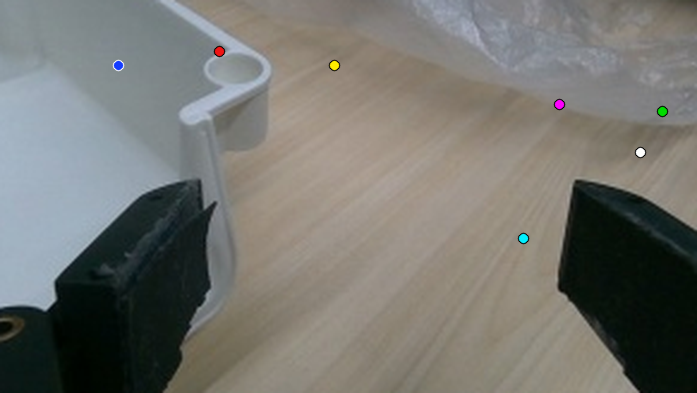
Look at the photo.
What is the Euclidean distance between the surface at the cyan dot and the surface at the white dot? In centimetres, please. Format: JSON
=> {"answer_cm": 10.1}
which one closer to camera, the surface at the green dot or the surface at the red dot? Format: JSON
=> {"answer": "surface at the red dot"}
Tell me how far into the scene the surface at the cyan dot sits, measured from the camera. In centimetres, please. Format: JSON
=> {"answer_cm": 22.7}
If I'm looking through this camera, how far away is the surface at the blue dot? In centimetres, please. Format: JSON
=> {"answer_cm": 21.2}
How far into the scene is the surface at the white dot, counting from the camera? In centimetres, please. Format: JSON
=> {"answer_cm": 27.5}
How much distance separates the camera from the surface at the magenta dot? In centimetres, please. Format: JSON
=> {"answer_cm": 28.7}
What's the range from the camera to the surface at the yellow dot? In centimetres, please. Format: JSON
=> {"answer_cm": 29.5}
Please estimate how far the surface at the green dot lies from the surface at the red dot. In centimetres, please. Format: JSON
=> {"answer_cm": 24.4}
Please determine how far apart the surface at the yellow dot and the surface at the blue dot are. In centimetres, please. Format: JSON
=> {"answer_cm": 12.2}
